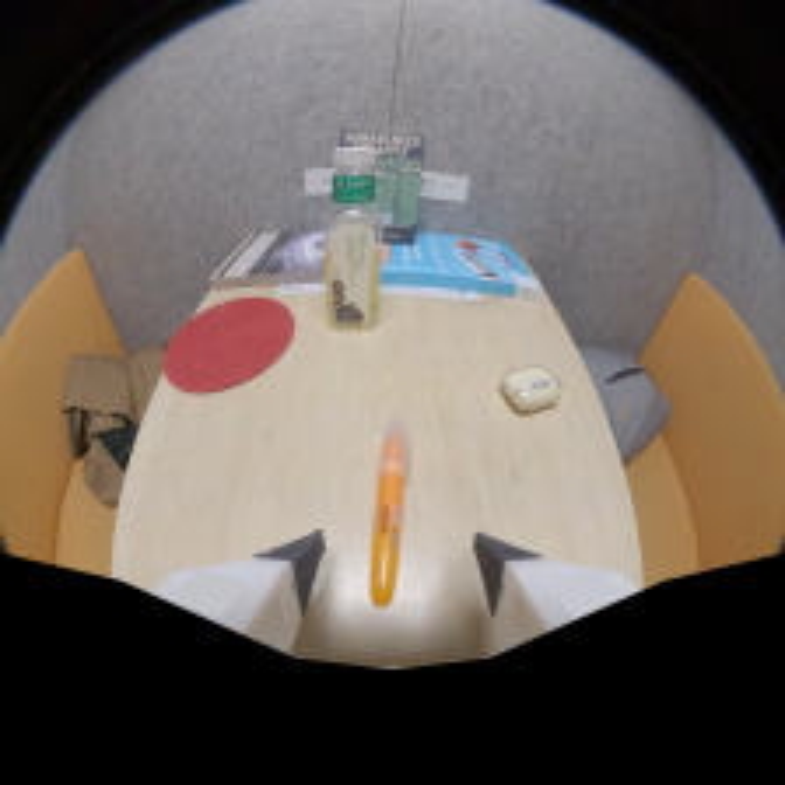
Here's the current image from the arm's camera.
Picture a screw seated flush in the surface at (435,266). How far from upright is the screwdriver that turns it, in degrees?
2

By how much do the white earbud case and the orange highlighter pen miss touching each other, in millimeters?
111

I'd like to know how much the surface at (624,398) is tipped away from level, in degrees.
18

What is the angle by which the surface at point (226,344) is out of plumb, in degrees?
90

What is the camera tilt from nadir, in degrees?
42

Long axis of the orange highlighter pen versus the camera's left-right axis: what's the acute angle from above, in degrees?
86

